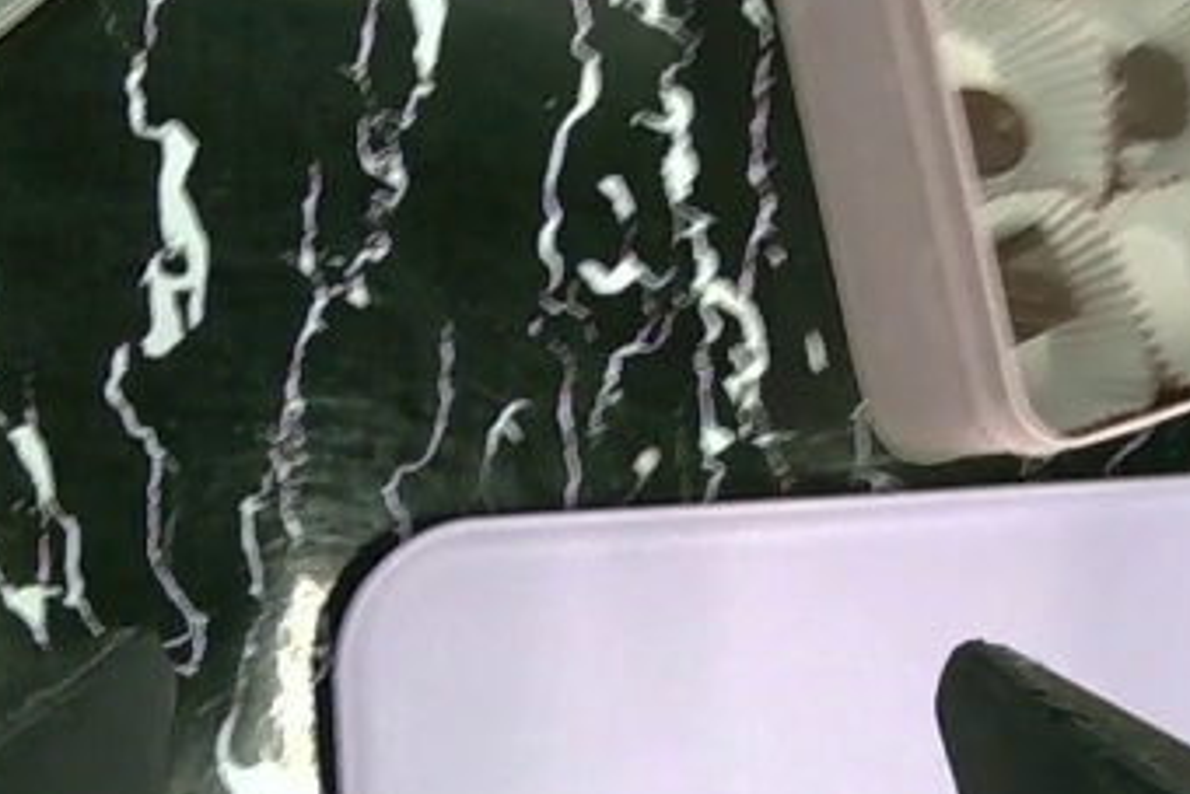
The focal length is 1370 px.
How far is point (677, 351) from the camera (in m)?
0.354
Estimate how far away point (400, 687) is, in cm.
31.8
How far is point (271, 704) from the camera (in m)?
0.311
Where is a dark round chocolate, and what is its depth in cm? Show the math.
Pixel: (1146, 78)
Endpoints: (1153, 47), (1153, 138)
Span in the image = 138 - 47 = 91 px
True span ~ 2.6 cm
Distance from the camera = focal length * true span / span in the image = 1370 * 2.6 / 91 = 39.1 cm
